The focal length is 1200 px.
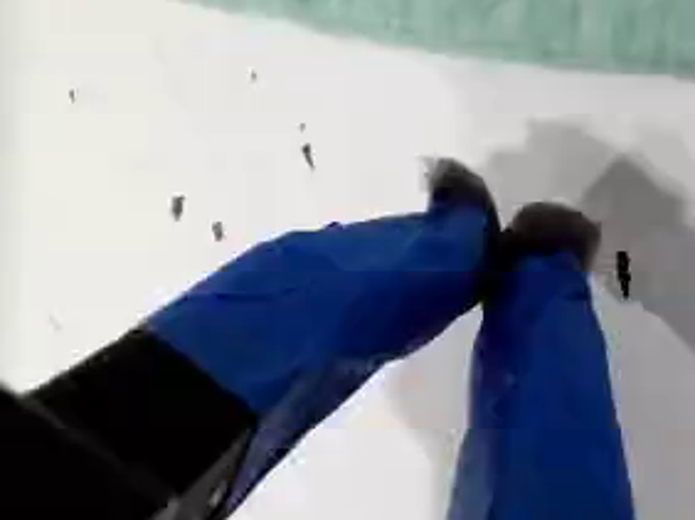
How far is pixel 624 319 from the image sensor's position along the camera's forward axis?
174mm

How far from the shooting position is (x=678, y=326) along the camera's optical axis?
0.169m

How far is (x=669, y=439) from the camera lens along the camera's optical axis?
174 millimetres

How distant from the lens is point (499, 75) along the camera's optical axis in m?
0.176

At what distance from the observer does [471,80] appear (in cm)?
17.9

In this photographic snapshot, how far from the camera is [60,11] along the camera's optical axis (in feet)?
0.738

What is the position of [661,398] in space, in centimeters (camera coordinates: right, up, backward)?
(4.6, -2.0, -17.3)

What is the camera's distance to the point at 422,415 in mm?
202

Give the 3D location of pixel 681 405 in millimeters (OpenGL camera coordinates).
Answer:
(49, -21, -172)

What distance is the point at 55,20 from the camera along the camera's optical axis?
0.744ft

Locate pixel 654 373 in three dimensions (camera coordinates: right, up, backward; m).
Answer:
(0.045, -0.017, -0.173)

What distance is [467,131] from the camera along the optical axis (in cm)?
18.2
